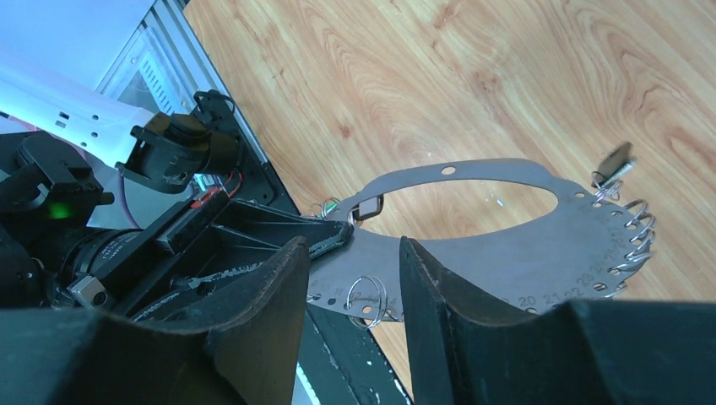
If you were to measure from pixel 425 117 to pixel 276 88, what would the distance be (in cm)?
21.5

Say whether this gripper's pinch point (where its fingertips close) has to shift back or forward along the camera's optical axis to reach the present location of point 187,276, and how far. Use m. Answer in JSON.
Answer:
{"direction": "forward", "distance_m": 0.044}

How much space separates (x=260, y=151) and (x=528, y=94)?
343 millimetres

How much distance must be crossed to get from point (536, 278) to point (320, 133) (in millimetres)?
357

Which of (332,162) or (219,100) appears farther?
(219,100)

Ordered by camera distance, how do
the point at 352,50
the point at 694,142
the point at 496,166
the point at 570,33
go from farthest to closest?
the point at 352,50
the point at 570,33
the point at 694,142
the point at 496,166

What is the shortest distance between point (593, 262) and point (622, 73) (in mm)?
267

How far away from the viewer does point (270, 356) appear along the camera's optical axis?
0.086m

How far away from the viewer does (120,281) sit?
0.577 feet

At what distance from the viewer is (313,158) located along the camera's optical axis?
470 mm

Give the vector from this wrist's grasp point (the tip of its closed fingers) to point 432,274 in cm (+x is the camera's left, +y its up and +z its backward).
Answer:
(-2.7, -0.2, 5.1)

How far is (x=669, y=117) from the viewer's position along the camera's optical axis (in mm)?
306

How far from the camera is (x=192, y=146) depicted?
41.7cm

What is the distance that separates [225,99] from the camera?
52.2cm

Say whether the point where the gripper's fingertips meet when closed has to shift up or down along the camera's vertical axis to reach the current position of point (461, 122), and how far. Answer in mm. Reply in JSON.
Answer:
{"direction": "up", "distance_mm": 101}

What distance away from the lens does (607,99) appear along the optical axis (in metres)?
0.325

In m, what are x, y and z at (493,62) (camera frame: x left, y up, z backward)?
(-0.142, 0.141, -0.368)

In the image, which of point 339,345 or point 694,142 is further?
point 339,345

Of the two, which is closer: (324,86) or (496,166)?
(496,166)

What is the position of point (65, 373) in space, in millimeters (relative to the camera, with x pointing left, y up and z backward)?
(25, -15, -31)

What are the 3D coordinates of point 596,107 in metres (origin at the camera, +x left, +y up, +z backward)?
(-0.223, 0.085, -0.330)

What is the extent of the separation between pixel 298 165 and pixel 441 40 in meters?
0.229

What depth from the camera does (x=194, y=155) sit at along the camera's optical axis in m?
0.418

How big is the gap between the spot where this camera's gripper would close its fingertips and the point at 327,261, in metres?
0.051

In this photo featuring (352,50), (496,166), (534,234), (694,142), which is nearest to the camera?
(534,234)

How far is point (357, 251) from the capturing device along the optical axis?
0.195 m

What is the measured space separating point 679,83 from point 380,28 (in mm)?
290
